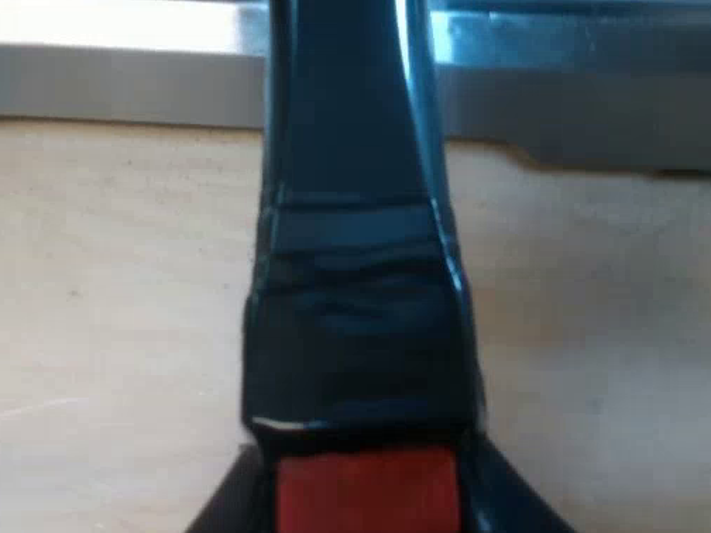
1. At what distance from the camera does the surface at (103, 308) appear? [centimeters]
About 24.0 cm.
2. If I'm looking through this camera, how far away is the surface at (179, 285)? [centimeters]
24.1 cm from the camera.
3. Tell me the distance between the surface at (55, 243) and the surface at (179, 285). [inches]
About 1.5 in apart.
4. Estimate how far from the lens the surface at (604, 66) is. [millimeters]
The camera is 197 mm from the surface at (604, 66).
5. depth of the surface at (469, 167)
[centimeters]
25.0 cm from the camera.
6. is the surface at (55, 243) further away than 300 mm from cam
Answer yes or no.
no
